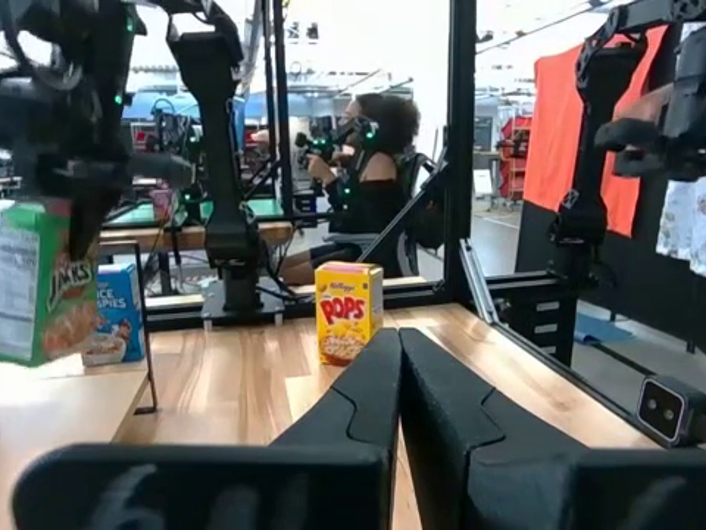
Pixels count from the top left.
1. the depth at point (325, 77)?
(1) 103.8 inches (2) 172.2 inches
2
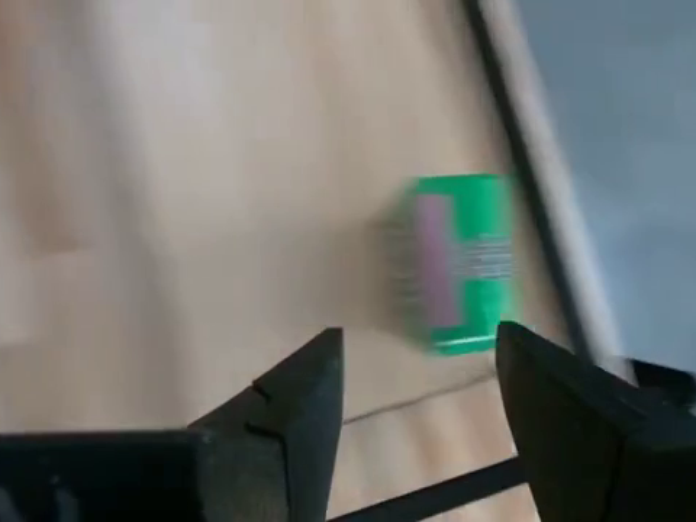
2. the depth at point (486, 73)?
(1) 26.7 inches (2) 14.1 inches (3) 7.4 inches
2
